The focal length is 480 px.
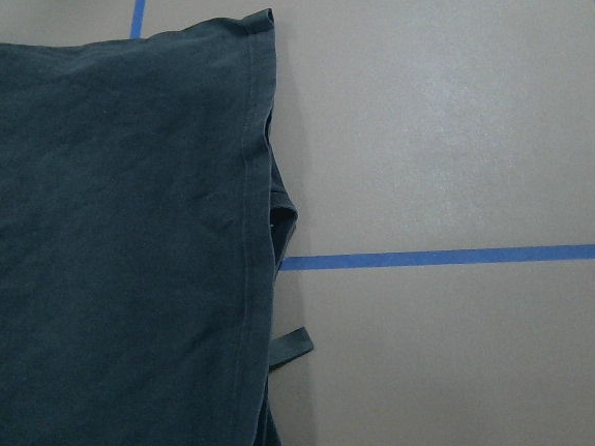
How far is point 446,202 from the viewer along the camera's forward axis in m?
0.341

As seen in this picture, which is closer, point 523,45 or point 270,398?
point 270,398

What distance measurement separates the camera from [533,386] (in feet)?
0.948

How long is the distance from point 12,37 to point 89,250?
25.2cm

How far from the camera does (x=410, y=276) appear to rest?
1.062 feet

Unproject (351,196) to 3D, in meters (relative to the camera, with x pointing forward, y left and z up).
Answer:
(0.352, -0.040, 0.020)

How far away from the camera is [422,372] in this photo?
0.300 m

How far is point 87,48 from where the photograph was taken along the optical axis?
44.4cm

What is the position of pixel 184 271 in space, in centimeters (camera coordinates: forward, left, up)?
(34.2, 8.0, -3.5)

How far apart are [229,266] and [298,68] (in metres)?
0.179

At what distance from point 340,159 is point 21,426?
0.288 meters

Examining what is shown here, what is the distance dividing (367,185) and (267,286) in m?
0.105

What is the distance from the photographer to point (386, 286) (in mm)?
323

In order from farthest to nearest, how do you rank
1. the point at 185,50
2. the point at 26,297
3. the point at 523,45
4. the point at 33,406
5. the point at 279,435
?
the point at 185,50, the point at 523,45, the point at 26,297, the point at 33,406, the point at 279,435

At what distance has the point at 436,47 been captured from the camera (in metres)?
0.393

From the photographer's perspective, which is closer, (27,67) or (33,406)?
(33,406)

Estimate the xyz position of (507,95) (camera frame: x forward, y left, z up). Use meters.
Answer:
(0.367, -0.161, 0.098)

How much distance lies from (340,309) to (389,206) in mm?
83

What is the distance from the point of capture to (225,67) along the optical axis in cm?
41.0

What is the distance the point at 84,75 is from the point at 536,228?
1.267ft

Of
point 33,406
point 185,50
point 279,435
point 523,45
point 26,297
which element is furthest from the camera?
point 185,50

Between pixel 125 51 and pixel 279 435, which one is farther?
pixel 125 51

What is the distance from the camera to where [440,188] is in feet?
1.132
